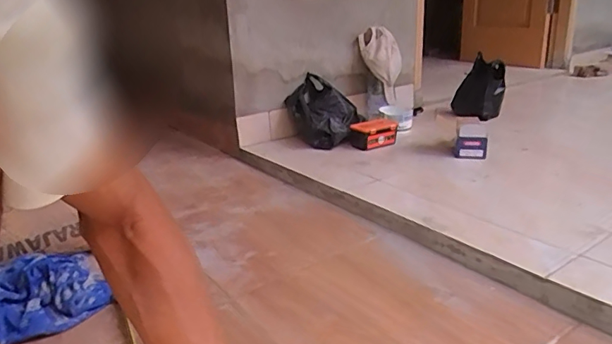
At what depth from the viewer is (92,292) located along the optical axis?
2.700 ft

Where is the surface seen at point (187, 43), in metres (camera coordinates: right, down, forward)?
(-0.396, -0.428, 1.604)

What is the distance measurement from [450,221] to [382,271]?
20.4 centimetres

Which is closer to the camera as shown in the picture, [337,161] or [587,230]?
[587,230]

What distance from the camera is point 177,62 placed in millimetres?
1685

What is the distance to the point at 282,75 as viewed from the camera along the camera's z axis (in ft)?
5.22

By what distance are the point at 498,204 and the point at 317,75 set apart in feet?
2.74

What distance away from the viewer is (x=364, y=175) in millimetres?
1285

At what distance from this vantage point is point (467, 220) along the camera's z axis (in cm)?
101.4

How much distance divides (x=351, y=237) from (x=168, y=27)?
1.04 m

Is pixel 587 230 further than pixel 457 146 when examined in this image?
No

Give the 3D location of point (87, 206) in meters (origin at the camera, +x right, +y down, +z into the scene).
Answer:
(-0.166, 0.026, 0.368)

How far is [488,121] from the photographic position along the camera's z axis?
1746 mm

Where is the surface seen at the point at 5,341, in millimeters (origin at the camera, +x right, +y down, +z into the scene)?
(-456, 258, 732)

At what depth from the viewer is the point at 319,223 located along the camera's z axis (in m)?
1.12

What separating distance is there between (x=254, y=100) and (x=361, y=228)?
0.65 meters

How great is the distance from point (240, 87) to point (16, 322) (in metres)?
0.94

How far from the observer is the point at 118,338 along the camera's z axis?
2.448 ft

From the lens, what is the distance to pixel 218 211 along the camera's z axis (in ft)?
3.91

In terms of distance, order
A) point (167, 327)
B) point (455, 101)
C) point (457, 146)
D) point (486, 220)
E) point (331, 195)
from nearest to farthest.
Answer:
point (167, 327) < point (486, 220) < point (331, 195) < point (457, 146) < point (455, 101)

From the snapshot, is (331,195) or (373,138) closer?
(331,195)

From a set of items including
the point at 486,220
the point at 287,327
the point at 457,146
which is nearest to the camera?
the point at 287,327

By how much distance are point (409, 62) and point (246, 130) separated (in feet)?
2.69
